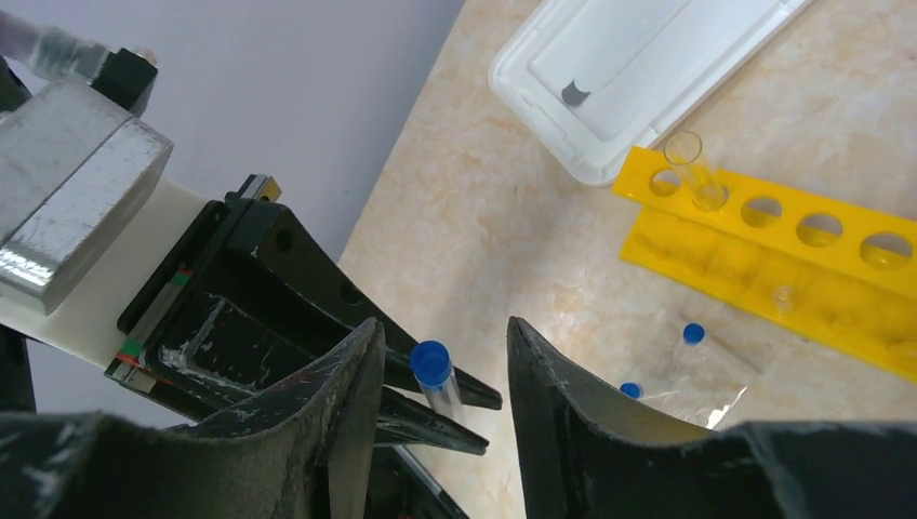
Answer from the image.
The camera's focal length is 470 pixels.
[request] To bring the white lid into the middle of the view after focusing on the blue cap at <430, 364>, should I tell the operator to pan right or left?
[A] right
[B] left
[reply] [A] right
[request] If y counts upward from the bottom of the image, does max(y of the blue cap at <430, 364>, y of the white lid) equal the y of the blue cap at <430, 364>?
[A] no
[B] yes
[reply] [A] no
[request] As the wrist camera sees it, which direction, left or right, takes the gripper away from contact with the white lid?
[A] left
[B] right
[reply] [A] left
[request] Scanning this photo from bottom to top, which do you reach first, the white lid or the blue cap at <430, 364>?
[A] the white lid
[B] the blue cap
[reply] [B] the blue cap
